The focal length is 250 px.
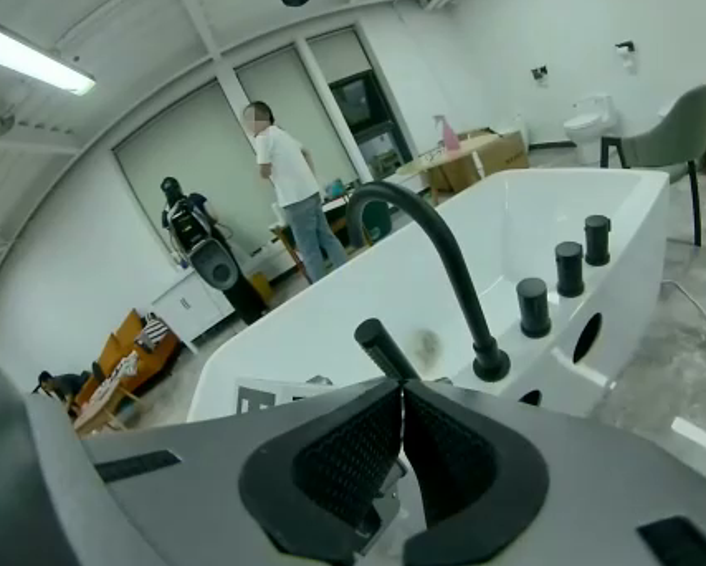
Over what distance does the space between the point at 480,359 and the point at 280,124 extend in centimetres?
313.7

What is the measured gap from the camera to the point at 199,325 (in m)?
2.54

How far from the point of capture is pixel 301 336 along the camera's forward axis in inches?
34.95

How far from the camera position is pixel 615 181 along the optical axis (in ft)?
1.50

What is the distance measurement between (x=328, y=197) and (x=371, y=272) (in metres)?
1.36

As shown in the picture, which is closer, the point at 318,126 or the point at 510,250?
the point at 510,250

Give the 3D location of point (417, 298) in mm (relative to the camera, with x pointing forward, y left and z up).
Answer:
(947, -247, -63)

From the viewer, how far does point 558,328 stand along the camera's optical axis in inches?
10.98

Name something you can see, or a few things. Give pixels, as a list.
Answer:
- grey chair (680, 138)

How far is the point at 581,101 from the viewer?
1424 mm

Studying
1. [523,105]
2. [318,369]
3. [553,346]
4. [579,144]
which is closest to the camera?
[553,346]

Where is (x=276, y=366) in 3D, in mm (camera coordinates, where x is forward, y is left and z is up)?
(880, 272, -292)

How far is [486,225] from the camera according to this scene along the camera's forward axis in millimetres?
939

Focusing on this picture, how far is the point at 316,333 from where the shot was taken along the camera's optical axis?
89.3 cm

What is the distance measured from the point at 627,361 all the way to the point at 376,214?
224.9 cm

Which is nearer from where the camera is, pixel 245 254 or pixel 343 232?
pixel 343 232

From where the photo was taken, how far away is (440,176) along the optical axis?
2.60 meters

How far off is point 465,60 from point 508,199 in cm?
321.6
